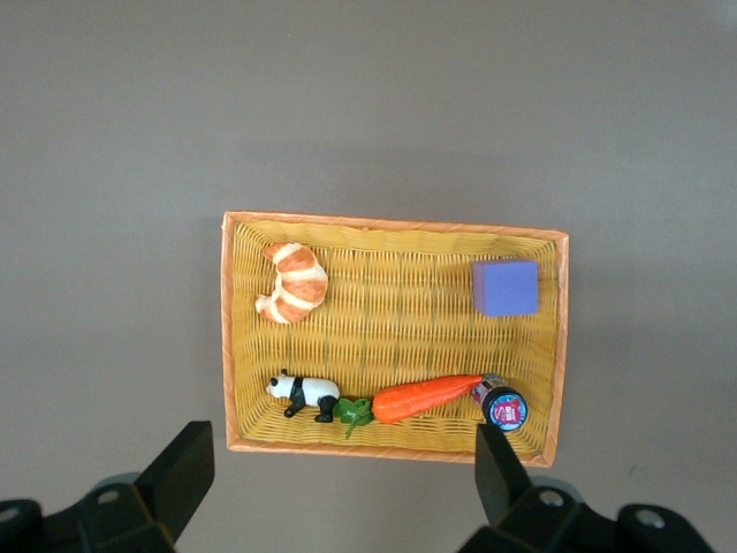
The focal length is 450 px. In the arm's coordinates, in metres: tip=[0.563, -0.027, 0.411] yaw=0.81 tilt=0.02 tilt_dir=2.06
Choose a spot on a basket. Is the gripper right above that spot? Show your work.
Basket: at (397, 322)
Where the gripper would land: (362, 307)
Gap right in the image: about 0.045 m
Gap up in the image: about -0.019 m
Image right, in the arm's axes = (cos(yaw), sin(yaw)) = (cos(0.81), sin(0.81)) = (0.689, 0.724)
Image up, in the arm's axes = (-sin(yaw), cos(yaw)) = (-0.724, 0.689)
Move = gap right * image right + gap up * image up = 0.045 * (0.689, 0.724) + (-0.019) * (-0.724, 0.689) = (0.045, 0.019) m
Target = tip + move = (0.563, -0.027) + (0.045, 0.019) = (0.608, -0.008) m
Length of the move = sqrt(0.045^2 + 0.019^2) = 0.049 m
Lined up (within 0.02 m)? 0.049 >= 0.02, so no
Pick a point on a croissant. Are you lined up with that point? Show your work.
Croissant: at (301, 287)
Where the gripper would land: (362, 307)
Gap right in the image: about -0.070 m
Gap up in the image: about 0.031 m
Image right, in the arm's axes = (cos(yaw), sin(yaw)) = (cos(0.81), sin(0.81)) = (0.689, 0.724)
Image up, in the arm's axes = (-sin(yaw), cos(yaw)) = (-0.724, 0.689)
Move = gap right * image right + gap up * image up = -0.070 * (0.689, 0.724) + 0.031 * (-0.724, 0.689) = (-0.071, -0.029) m
Target = tip + move = (0.563, -0.027) + (-0.071, -0.029) = (0.492, -0.056) m
Length of the move = sqrt((-0.071)^2 + (-0.029)^2) = 0.077 m
Lined up (within 0.02 m)? 0.077 >= 0.02, so no
